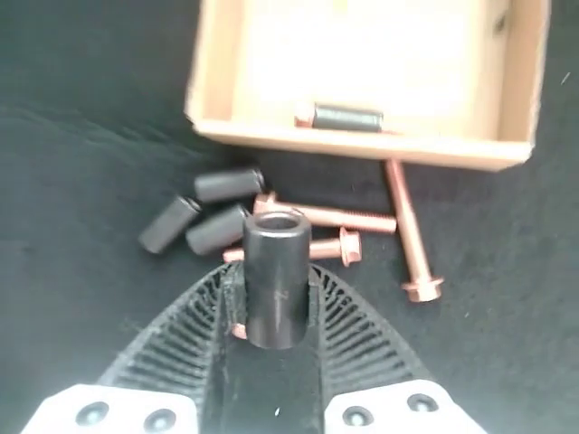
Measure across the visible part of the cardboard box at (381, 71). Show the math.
Real size ≈ 16.5 cm
Endpoints: (195, 53), (540, 87)
Apparent size = √((540 − 195)² + (87 − 53)²) = 347 px
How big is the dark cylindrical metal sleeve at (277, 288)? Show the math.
Real size ≈ 4.1 cm
Endpoints: (277, 212), (277, 348)
Apparent size = 348 − 212 = 136 px
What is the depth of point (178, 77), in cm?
26.2
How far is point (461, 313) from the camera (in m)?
0.221
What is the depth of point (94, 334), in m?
0.269
